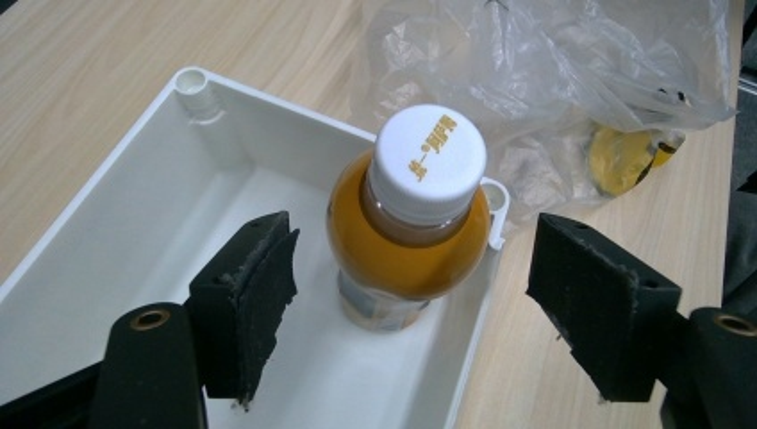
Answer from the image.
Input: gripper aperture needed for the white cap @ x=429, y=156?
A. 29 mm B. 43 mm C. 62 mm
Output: A
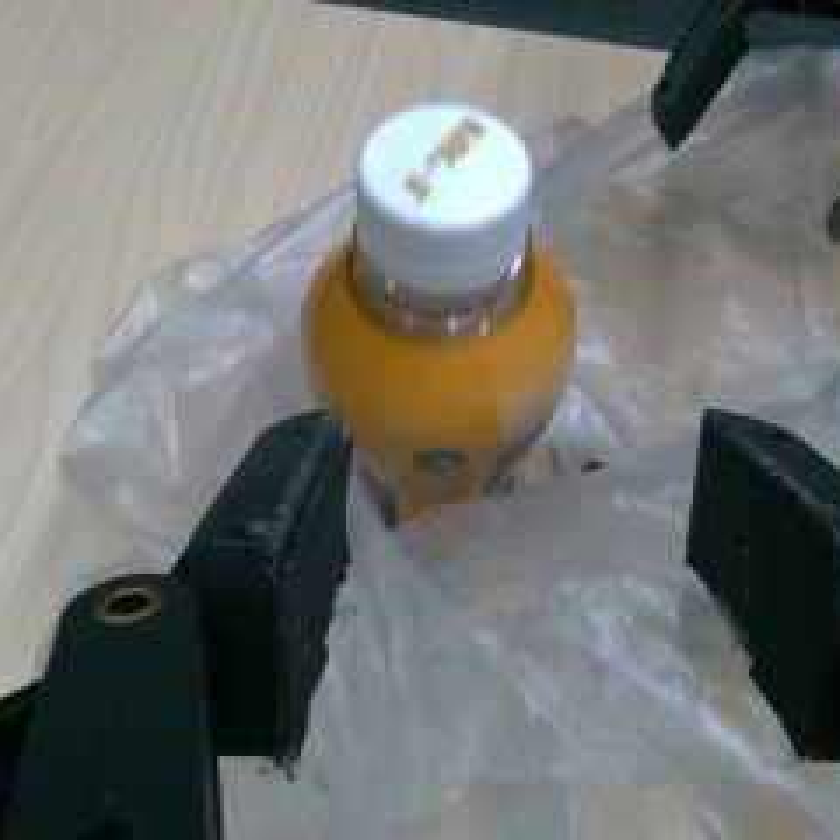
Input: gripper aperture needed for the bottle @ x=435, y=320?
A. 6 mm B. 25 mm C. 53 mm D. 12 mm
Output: C
